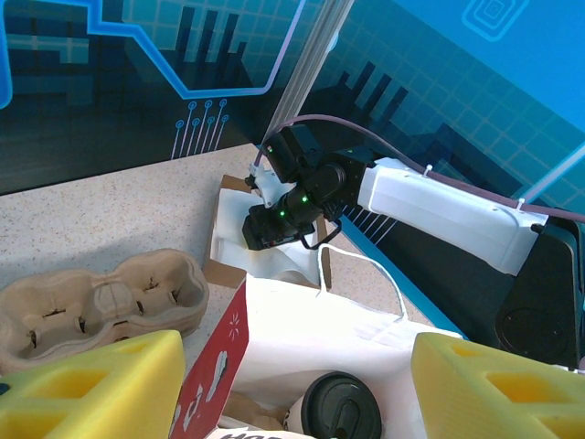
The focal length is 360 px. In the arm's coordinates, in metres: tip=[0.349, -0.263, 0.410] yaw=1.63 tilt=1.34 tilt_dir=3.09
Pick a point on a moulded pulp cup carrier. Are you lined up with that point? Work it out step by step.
Moulded pulp cup carrier: pixel (101, 302)
Where the gripper would land if lowered vertically: below the picture
Error right in the picture ≈ -0.097 m
Error up in the picture ≈ 0.176 m
Picture right, in the arm's axes = (cos(yaw), sin(yaw)) = (cos(1.63), sin(1.63)) = (-0.059, 0.998)
Picture up, in the arm's axes = (-sin(yaw), cos(yaw)) = (-0.998, -0.059)
Move = error right · picture right + error up · picture up = -0.097 · (-0.059, 0.998) + 0.176 · (-0.998, -0.059) = (-0.170, -0.107) m
Target = tip + move = (0.349, -0.263) + (-0.170, -0.107) = (0.179, -0.370) m
Distance to move = √((-0.170)² + (-0.107)²) = 0.201 m
Lined up (within 0.02 m)? 0.201 ≥ 0.02, so no
